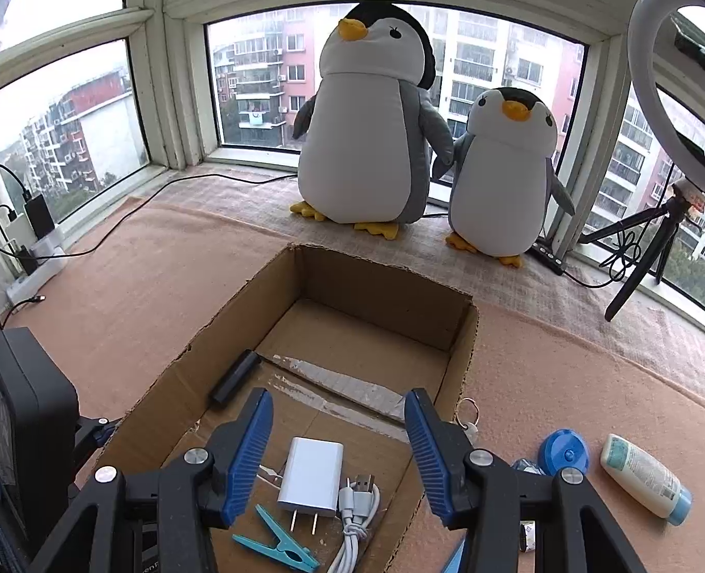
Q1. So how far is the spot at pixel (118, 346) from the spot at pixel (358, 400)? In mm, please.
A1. 250 millimeters

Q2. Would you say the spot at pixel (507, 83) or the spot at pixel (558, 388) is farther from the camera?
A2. the spot at pixel (507, 83)

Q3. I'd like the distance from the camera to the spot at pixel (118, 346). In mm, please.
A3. 263 millimeters

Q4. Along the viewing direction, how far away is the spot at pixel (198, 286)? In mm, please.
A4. 331 millimeters

